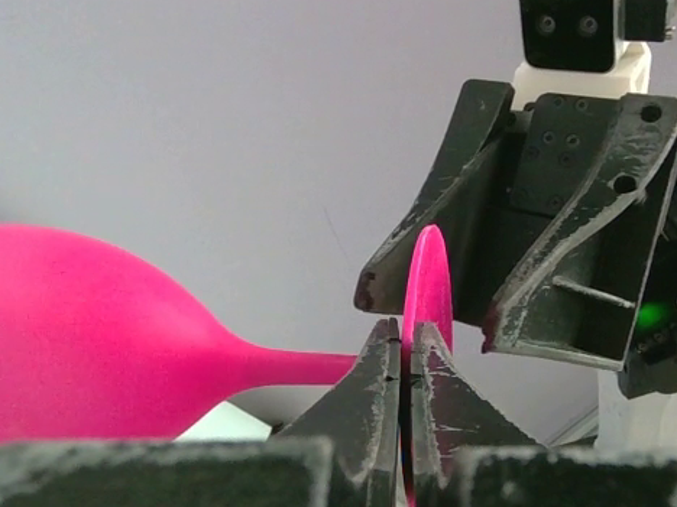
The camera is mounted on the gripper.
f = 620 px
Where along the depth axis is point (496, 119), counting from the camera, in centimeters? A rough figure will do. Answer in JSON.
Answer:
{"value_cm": 25}
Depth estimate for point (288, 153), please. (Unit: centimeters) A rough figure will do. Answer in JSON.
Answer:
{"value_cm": 73}
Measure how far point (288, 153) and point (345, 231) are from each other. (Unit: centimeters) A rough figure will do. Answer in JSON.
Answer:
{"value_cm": 12}
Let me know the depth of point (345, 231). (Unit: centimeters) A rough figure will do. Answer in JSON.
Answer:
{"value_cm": 77}
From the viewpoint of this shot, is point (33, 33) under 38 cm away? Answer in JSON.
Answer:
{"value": false}
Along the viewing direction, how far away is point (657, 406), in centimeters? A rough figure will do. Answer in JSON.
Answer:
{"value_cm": 38}
